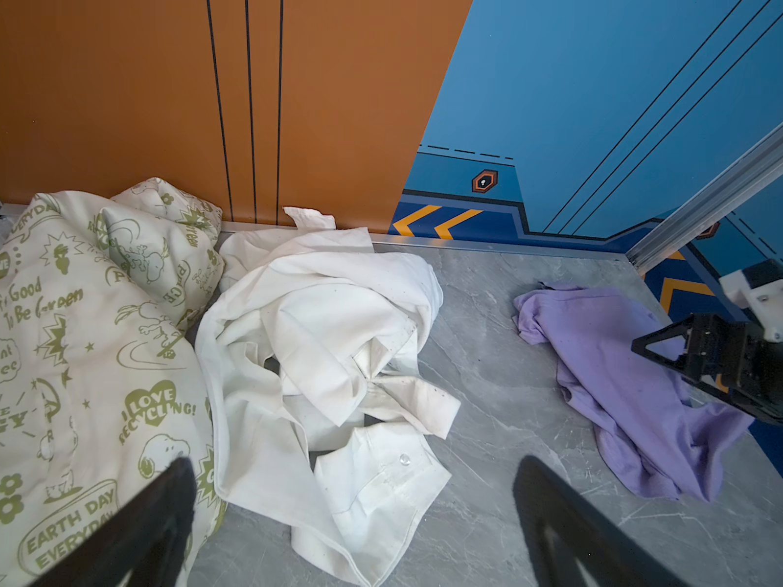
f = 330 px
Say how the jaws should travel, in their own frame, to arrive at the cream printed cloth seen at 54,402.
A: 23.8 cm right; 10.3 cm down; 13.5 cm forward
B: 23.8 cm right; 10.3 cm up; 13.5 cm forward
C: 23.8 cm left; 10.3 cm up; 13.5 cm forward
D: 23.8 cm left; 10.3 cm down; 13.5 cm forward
D
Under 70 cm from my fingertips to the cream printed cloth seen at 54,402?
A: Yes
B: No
A
